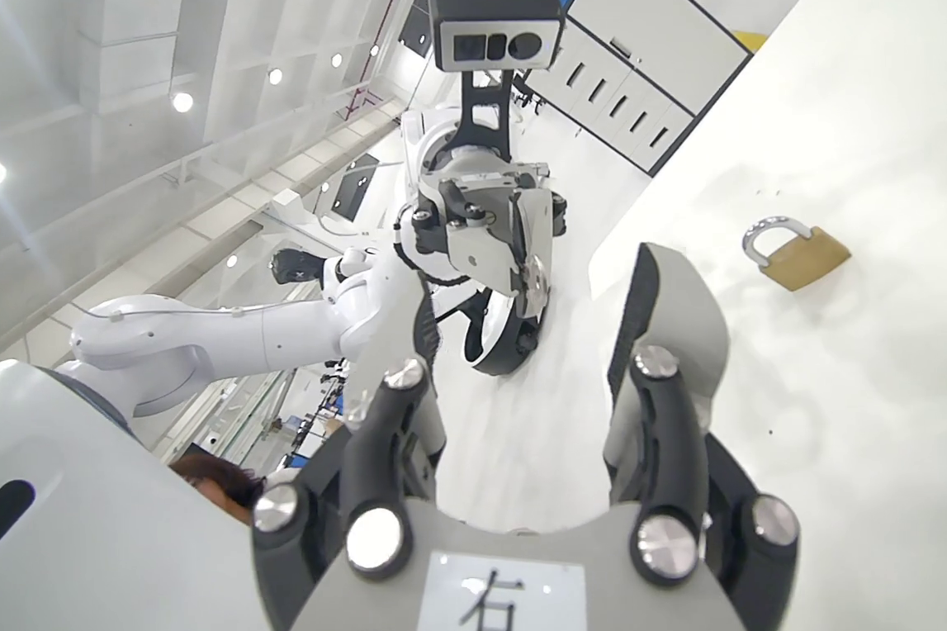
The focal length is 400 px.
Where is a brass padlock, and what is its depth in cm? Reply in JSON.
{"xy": [798, 256], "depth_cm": 25.3}
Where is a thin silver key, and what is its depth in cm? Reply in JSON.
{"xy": [537, 281], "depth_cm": 17.6}
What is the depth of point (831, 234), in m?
0.27
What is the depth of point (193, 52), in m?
3.46
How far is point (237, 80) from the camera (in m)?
4.09
